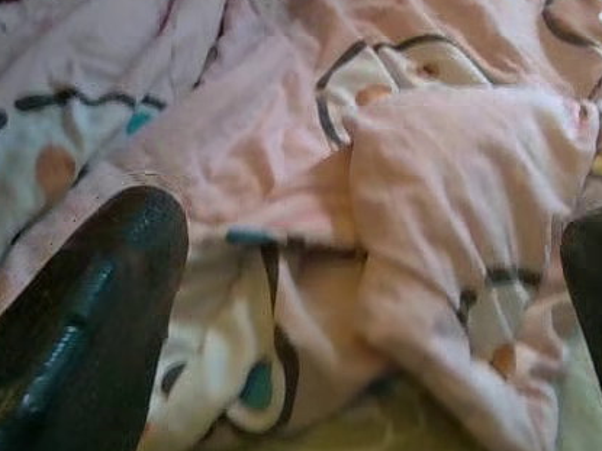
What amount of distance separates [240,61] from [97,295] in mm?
401

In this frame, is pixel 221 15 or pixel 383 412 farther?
pixel 221 15

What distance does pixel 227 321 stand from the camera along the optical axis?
28.8cm

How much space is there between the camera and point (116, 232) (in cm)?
8.4

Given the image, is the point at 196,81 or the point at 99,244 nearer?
the point at 99,244

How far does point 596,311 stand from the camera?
90mm

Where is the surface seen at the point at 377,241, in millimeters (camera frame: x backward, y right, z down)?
(-287, 37, 7)

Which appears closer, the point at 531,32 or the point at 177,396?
the point at 177,396

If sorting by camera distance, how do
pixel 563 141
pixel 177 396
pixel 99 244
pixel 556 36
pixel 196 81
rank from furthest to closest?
pixel 556 36 → pixel 196 81 → pixel 563 141 → pixel 177 396 → pixel 99 244

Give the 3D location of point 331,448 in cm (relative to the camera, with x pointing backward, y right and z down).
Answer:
(-28.9, 1.5, 10.7)

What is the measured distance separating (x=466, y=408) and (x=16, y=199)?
25.0cm

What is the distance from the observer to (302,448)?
289 millimetres

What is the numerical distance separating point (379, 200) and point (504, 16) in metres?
0.367

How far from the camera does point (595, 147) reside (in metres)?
0.336

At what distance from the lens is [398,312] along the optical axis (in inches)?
10.58

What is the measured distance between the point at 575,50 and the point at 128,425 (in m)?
0.541

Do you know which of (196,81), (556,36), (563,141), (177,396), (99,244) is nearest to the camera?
(99,244)

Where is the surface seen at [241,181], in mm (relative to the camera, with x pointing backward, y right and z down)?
(-378, -38, -28)

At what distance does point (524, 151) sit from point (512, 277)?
0.073 metres

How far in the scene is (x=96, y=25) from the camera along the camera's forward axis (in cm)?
39.7

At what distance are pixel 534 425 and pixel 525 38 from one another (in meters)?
0.395

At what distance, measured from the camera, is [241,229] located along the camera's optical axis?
11.46 inches

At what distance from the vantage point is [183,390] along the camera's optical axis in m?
0.269
